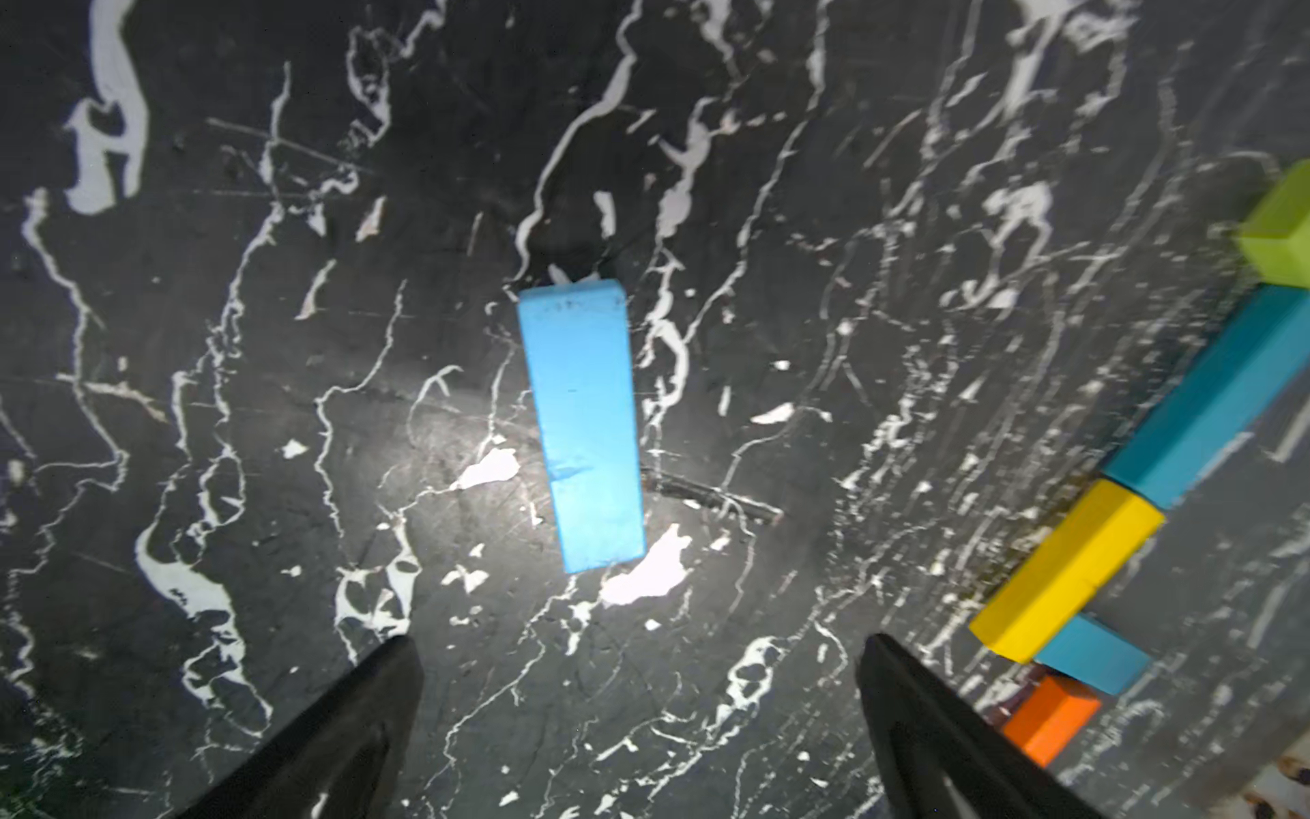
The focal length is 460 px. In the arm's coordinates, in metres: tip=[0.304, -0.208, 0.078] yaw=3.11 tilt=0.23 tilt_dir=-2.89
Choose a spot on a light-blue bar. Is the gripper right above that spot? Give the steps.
Light-blue bar: pixel (581, 424)
Where the gripper would land: (601, 495)
Gap right in the picture ~ -0.005 m
Gap up in the picture ~ 0.025 m
Picture right, in the arm's axes = (cos(yaw), sin(yaw)) = (cos(3.11), sin(3.11)) = (-1.000, 0.032)
Picture up, in the arm's axes = (-sin(yaw), cos(yaw)) = (-0.032, -1.000)
Move = gap right * picture right + gap up * picture up = -0.005 * (-1.000, 0.032) + 0.025 * (-0.032, -1.000) = (0.004, -0.025) m
New position = tip + move = (0.304, -0.208) + (0.004, -0.025) = (0.308, -0.233) m
Distance to move = sqrt(0.004**2 + (-0.025)**2) = 0.025 m
Lined up (within 0.02 m)? 0.025 >= 0.02, so no
